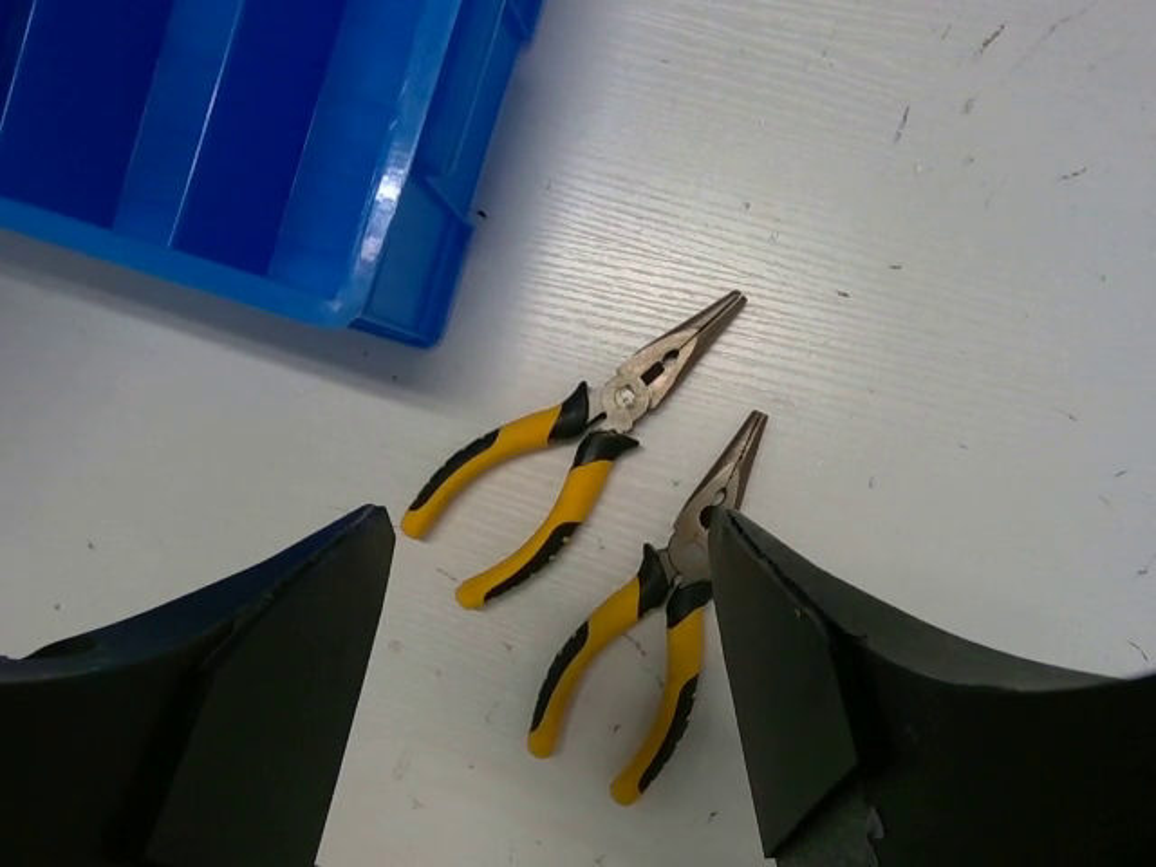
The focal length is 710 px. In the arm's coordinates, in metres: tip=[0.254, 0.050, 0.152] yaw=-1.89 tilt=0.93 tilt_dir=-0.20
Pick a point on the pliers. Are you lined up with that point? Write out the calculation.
Pliers: pixel (600, 414)
Spot straight below the gripper: (621, 495)
Error right in the image ≈ -0.008 m
Error up in the image ≈ 0.033 m
Image right, in the arm's axes = (cos(yaw), sin(yaw)) = (cos(-1.89), sin(-1.89)) = (-0.314, -0.949)
Image up, in the arm's axes = (-sin(yaw), cos(yaw)) = (0.949, -0.314)
Move = error right × image right + error up × image up = -0.008 × (-0.314, -0.949) + 0.033 × (0.949, -0.314) = (0.034, -0.003) m
Goal = tip + move = (0.254, 0.050) + (0.034, -0.003) = (0.288, 0.047) m
Length of the move = √(0.034² + (-0.003)²) = 0.034 m
Lined up (within 0.02 m)? 0.034 ≥ 0.02, so no
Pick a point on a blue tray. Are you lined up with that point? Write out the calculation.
Blue tray: pixel (275, 154)
Spot straight below the gripper: (621, 495)
Error right in the image ≈ -0.147 m
Error up in the image ≈ 0.145 m
Image right, in the arm's axes = (cos(yaw), sin(yaw)) = (cos(-1.89), sin(-1.89)) = (-0.314, -0.949)
Image up, in the arm's axes = (-sin(yaw), cos(yaw)) = (0.949, -0.314)
Move = error right × image right + error up × image up = -0.147 × (-0.314, -0.949) + 0.145 × (0.949, -0.314) = (0.184, 0.094) m
Goal = tip + move = (0.254, 0.050) + (0.184, 0.094) = (0.438, 0.144) m
Length of the move = √(0.184² + 0.094²) = 0.207 m
Lined up (within 0.02 m)? 0.207 ≥ 0.02, so no
